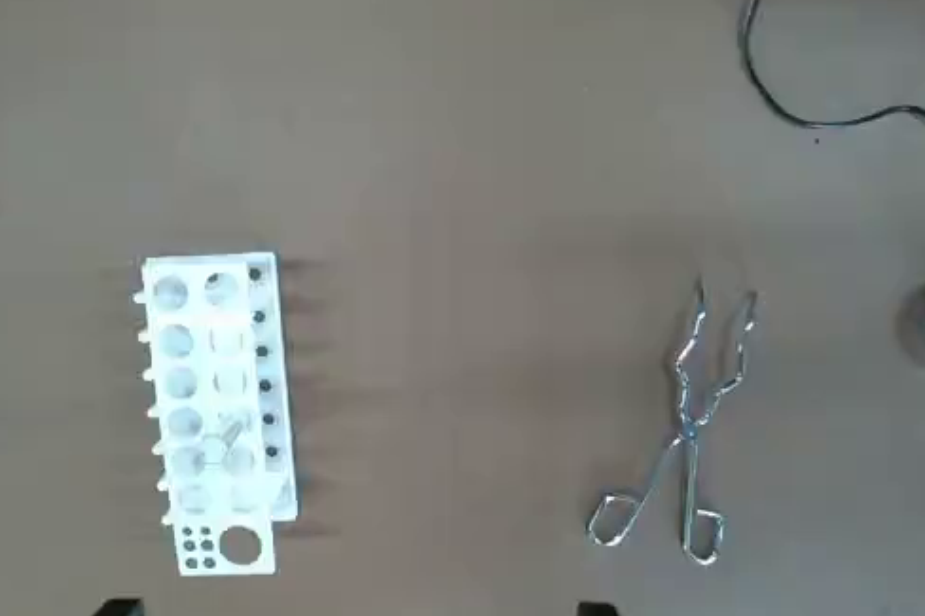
At full length, the white test tube rack measures close to 22.5 centimetres.
From where the picture was taken, the white test tube rack is about 50.0 centimetres away.
